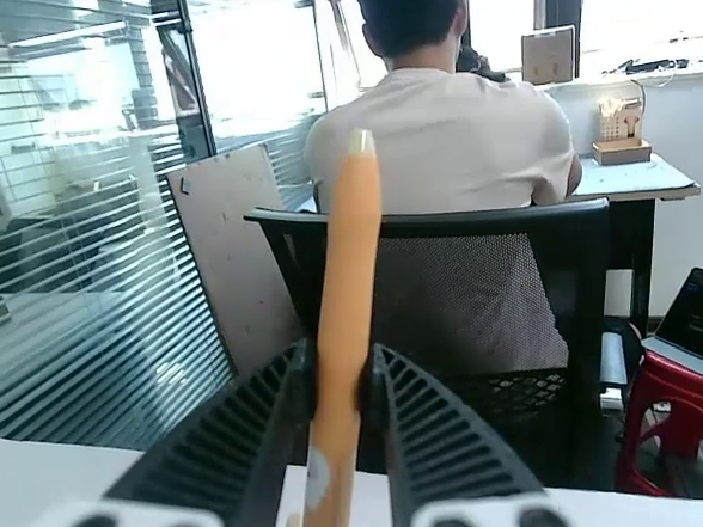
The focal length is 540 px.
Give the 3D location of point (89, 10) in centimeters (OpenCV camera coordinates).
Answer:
(-49.8, -48.1, 104.2)

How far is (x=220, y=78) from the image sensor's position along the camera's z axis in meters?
1.36

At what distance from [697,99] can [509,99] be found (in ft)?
4.88

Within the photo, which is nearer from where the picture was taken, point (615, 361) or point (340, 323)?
point (340, 323)

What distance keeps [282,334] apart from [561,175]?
853mm

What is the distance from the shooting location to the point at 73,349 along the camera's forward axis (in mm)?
996

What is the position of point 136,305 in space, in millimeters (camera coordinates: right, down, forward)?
(-448, 88, 1137)

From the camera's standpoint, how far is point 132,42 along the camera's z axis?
1.15 meters

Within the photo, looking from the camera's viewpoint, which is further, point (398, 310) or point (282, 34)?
point (282, 34)

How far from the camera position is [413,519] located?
0.261 feet

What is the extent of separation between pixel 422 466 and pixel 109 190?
3.679ft

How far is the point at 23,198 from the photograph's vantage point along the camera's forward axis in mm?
916

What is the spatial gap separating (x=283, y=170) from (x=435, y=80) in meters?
0.90

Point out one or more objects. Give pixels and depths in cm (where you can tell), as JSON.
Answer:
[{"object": "mesh chair", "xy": [442, 285]}, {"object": "pen", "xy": [346, 259], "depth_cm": 12.6}]

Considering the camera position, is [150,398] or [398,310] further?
[150,398]

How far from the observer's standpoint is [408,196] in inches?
31.47

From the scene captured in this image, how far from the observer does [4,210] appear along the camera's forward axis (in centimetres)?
88.7

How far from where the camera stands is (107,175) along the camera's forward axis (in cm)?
107.7
